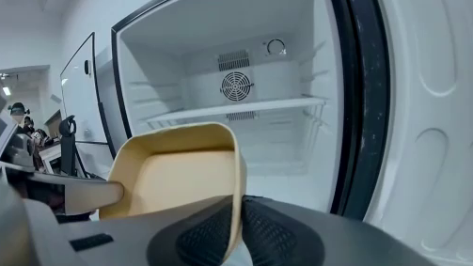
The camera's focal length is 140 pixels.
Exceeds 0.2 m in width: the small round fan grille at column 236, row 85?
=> No
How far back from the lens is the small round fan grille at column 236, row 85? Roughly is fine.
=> The camera is 39 cm from the small round fan grille at column 236, row 85.
